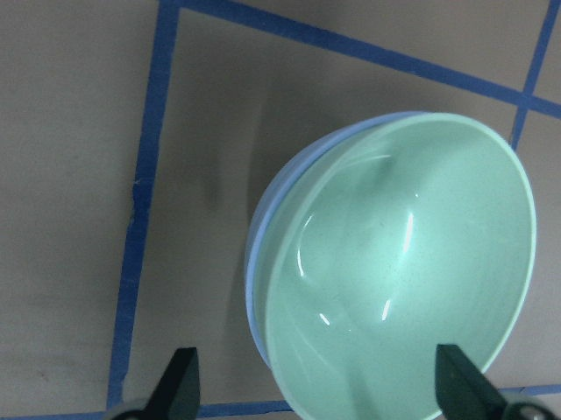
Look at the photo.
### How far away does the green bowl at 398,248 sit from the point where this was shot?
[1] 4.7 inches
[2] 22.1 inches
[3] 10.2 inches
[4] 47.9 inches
3

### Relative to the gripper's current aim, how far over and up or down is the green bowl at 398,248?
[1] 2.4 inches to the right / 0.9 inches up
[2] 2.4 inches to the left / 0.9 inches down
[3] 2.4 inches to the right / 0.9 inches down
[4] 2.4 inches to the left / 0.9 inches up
1

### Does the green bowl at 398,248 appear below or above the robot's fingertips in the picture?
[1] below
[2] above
2

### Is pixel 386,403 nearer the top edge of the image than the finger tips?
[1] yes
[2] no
2

